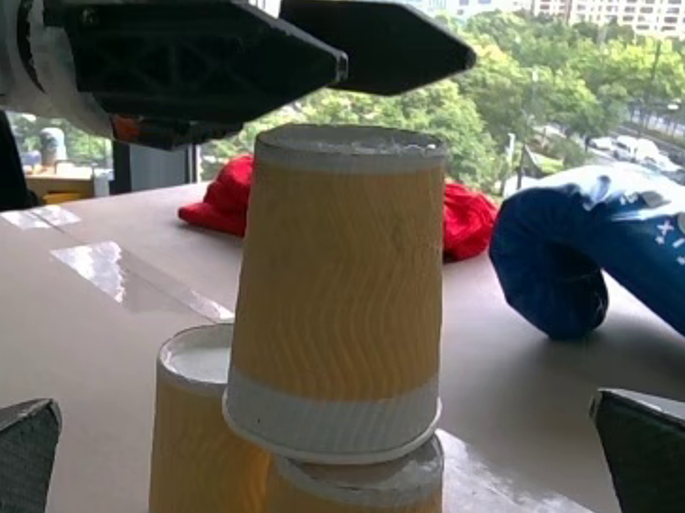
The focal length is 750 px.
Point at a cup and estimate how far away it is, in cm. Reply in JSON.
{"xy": [337, 310], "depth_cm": 18.2}
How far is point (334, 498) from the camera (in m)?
0.199
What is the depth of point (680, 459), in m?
0.080
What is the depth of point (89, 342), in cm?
47.4
